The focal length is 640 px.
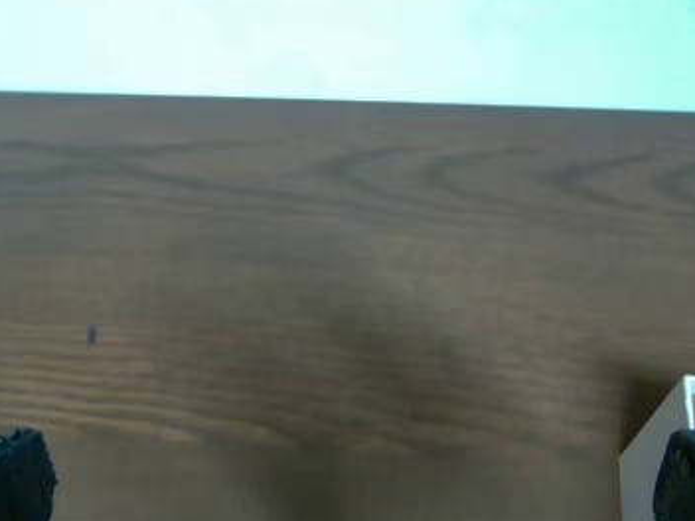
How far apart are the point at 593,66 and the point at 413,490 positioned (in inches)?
15.51

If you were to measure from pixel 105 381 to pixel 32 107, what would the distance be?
331 millimetres

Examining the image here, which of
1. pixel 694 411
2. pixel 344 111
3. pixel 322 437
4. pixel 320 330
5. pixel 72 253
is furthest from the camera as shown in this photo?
pixel 344 111

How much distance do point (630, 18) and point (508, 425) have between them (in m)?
0.348

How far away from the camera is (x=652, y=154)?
22.25 inches

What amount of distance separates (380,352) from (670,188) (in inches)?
11.61

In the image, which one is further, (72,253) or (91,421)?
(72,253)

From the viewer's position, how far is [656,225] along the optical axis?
1.687 ft

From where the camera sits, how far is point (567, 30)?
1.746 ft

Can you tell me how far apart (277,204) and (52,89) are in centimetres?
28.2

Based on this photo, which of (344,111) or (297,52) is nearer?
(297,52)

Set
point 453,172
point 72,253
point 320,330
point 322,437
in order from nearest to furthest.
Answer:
1. point 322,437
2. point 320,330
3. point 72,253
4. point 453,172

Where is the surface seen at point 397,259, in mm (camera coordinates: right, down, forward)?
(39, -1, 494)

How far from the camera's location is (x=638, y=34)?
531 millimetres

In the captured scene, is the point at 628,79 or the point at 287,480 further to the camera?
the point at 628,79

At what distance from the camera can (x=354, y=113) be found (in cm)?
60.3

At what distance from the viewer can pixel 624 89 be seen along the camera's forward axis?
0.575 meters

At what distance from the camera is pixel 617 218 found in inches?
20.43

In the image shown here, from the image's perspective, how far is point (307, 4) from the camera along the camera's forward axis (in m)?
0.533

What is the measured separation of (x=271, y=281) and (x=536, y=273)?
7.84 inches

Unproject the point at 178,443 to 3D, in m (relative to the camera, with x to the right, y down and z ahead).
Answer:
(-0.106, 0.114, 0.404)

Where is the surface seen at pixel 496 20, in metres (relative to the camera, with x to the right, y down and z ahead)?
(0.124, -0.200, 0.528)

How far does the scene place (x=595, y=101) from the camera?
0.588 meters
